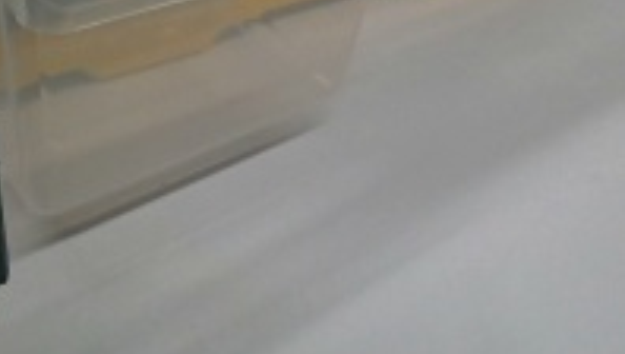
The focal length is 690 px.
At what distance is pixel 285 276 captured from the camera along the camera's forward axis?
0.212 meters

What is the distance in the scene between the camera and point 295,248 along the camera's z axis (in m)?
0.221

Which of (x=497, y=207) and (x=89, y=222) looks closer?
(x=89, y=222)

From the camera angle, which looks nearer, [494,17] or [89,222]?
[89,222]

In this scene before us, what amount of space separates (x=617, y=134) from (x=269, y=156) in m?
0.152

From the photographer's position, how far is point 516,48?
0.337 m

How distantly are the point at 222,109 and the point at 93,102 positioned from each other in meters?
0.045

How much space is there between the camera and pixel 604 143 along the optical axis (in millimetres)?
290

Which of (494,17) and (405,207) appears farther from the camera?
(494,17)

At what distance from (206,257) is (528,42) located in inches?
8.34

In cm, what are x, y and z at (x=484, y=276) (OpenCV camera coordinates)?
(5.4, 3.1, 22.6)

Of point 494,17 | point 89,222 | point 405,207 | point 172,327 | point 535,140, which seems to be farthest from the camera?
point 494,17

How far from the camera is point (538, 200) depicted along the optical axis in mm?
258

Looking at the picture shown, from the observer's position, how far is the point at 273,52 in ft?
0.672

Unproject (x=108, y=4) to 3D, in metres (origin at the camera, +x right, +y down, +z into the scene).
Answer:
(-0.043, -0.036, 0.138)

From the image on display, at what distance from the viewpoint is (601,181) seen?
271 millimetres

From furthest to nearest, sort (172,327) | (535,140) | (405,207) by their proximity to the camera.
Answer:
(535,140) > (405,207) > (172,327)

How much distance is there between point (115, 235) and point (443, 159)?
126 mm

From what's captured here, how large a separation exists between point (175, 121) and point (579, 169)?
16.5 centimetres

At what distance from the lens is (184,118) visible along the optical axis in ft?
0.646

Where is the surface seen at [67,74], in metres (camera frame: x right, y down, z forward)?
(-0.060, -0.025, 0.162)

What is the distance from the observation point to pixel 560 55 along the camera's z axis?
1.110ft

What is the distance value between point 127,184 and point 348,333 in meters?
0.077
